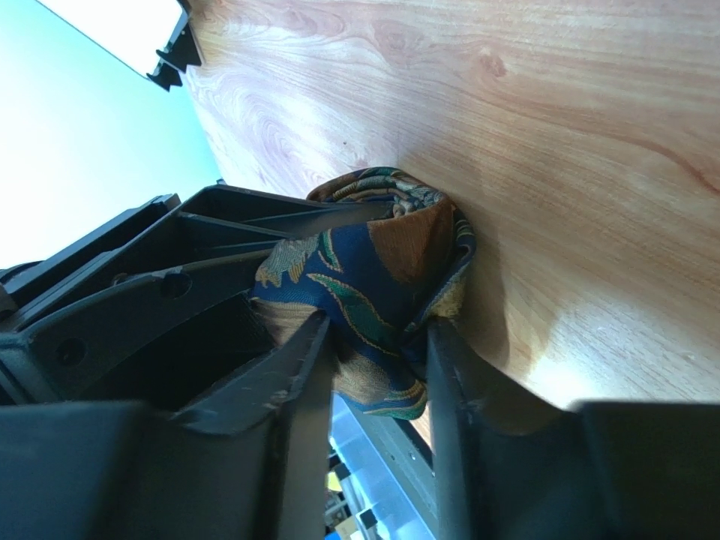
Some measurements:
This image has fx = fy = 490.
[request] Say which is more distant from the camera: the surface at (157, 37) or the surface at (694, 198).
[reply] the surface at (157, 37)
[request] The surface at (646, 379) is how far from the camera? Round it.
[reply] 11 cm
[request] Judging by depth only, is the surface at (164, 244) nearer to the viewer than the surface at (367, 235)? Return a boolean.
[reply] false
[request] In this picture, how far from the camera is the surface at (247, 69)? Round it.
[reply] 34 cm
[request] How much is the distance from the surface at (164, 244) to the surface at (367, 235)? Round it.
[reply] 8 cm
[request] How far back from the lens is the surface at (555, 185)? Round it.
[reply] 11 cm
